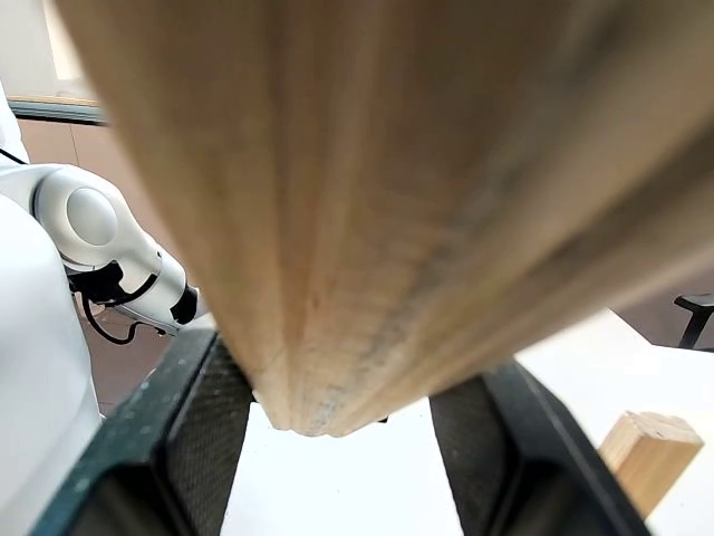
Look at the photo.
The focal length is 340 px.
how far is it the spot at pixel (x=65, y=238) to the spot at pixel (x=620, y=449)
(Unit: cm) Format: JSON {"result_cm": 41.5}
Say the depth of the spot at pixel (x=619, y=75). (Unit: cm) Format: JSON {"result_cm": 4.5}
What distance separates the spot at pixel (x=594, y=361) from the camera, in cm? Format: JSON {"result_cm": 58.9}
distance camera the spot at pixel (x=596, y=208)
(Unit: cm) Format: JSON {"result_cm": 4.7}
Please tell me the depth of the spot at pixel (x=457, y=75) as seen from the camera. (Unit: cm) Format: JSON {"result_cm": 4.4}
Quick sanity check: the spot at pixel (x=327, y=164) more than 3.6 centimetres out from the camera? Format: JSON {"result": true}
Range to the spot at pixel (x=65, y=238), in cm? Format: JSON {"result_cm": 28.2}
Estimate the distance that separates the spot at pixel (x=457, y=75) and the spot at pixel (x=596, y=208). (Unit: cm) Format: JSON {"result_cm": 2.6}
